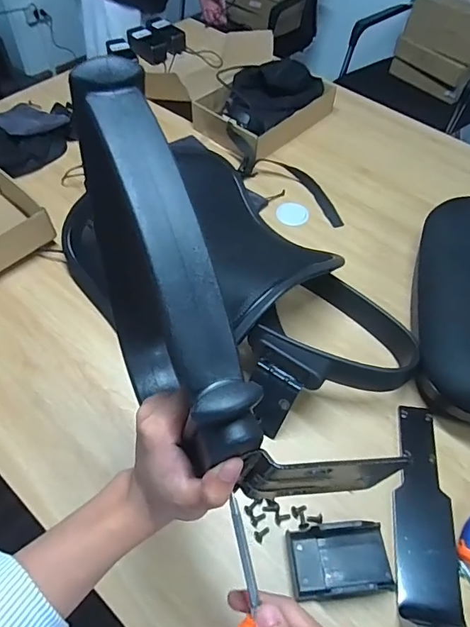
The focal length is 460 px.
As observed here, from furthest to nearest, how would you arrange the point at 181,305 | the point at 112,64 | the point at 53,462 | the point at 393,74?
1. the point at 393,74
2. the point at 53,462
3. the point at 112,64
4. the point at 181,305

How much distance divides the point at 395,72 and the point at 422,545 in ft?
6.477

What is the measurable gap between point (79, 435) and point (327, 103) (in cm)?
98.8

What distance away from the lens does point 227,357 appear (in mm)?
273

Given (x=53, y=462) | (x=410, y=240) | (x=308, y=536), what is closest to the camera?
(x=308, y=536)

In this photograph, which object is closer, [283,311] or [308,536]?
[308,536]

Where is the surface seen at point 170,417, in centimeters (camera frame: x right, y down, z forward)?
(-4.2, 6.7, 29.7)

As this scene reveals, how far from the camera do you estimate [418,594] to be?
568 millimetres

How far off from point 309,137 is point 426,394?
0.705 m

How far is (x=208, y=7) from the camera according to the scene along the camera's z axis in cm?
188.2

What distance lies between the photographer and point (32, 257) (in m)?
0.874

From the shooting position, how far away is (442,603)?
0.562 meters

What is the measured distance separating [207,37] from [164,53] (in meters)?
0.140

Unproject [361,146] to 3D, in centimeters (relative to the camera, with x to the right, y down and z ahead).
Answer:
(30.8, -40.5, 111.5)

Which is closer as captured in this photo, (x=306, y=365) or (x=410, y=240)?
(x=306, y=365)

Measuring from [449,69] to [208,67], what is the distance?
1.076 meters

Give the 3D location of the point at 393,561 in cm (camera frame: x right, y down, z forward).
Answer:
(20.5, 32.1, 59.5)

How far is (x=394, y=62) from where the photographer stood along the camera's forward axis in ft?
6.505

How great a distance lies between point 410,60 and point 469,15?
27.0cm

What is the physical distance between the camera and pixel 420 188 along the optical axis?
3.316ft

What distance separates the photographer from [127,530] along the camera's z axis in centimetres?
32.2

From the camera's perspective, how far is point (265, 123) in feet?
3.489

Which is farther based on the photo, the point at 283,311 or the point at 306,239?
the point at 306,239
